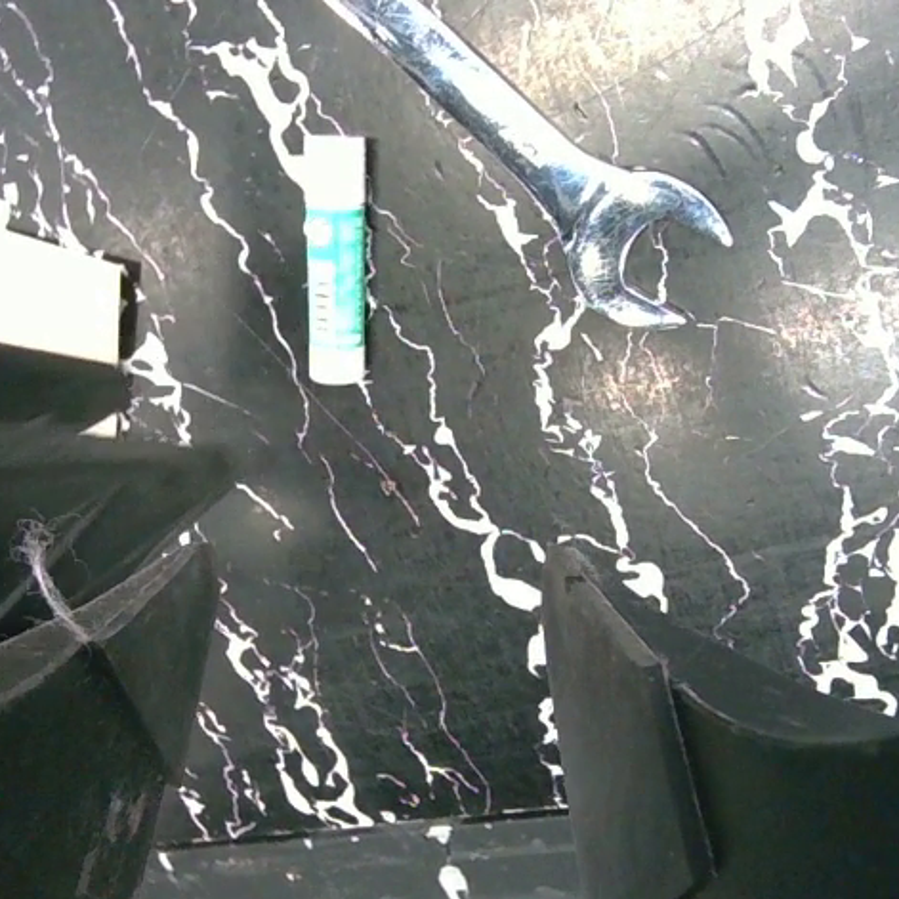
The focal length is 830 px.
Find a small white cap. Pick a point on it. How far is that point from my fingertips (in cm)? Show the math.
Where the fingertips would meet: pixel (373, 564), depth ≈ 14.9 cm
Small white cap: pixel (334, 153), depth ≈ 27.8 cm
Ahead = object depth − fingertip depth = 27.8 − 14.9 = 12.9 cm
Right of the fingertips ≈ -2.0 cm
Down from the fingertips ≈ -12.3 cm
Total distance = √(ahead² + right² + down²) = √(12.9² + (-2.0)² + (-12.3)²) = 17.9 cm
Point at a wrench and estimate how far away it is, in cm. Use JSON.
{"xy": [598, 199], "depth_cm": 25.5}
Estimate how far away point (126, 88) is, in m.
0.292
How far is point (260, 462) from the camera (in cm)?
33.6
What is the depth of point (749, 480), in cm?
28.3
